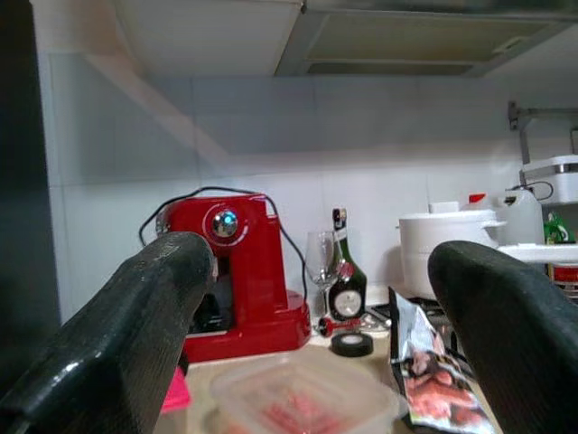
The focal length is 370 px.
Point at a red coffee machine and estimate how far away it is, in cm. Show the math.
Location: (249, 316)
Edge pixels: (220, 197), (251, 353)
Apparent size = √((251 - 220)² + (353 - 197)²) = 159 px
Real size ≈ 27.2 cm
Distance = focal length · real size / apparent size = 370 · 27.2 / 159 = 63.3 cm
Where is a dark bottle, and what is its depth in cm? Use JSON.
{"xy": [346, 296], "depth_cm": 76.6}
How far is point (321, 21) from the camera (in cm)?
64.3
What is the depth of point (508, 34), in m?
0.791
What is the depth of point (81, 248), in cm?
78.4
